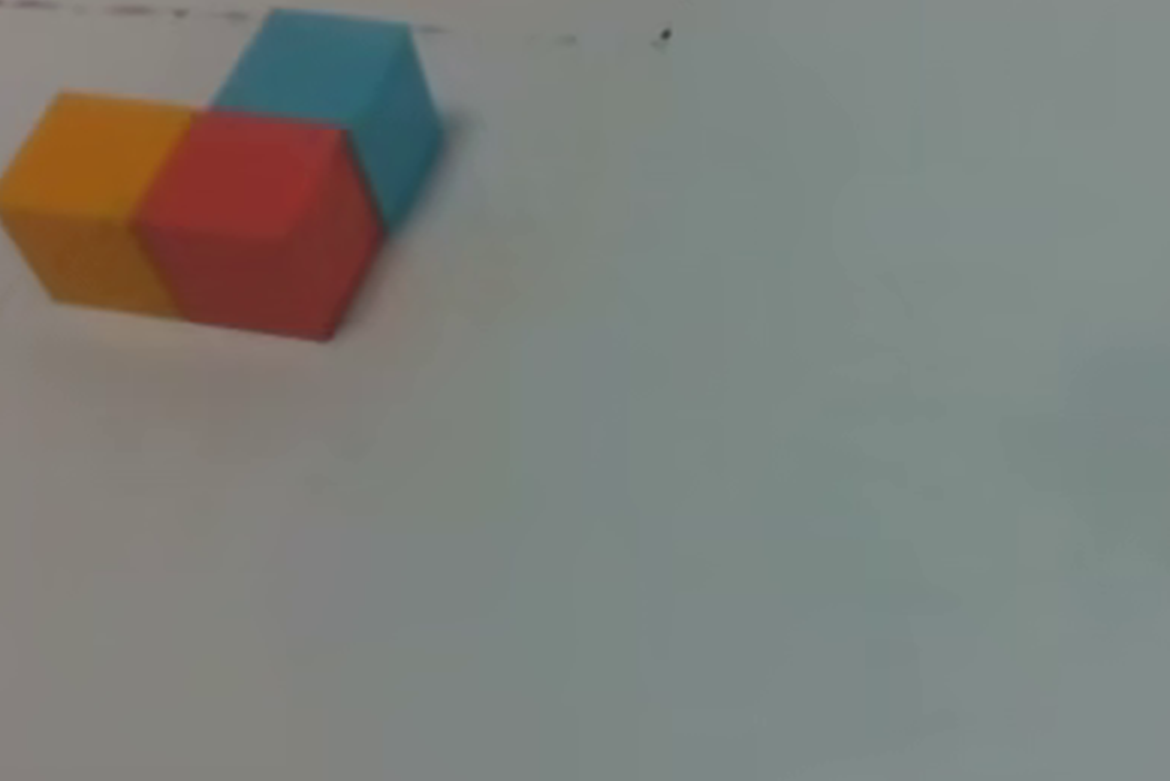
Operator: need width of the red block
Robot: 0.058 m
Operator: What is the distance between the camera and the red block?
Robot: 0.447 m
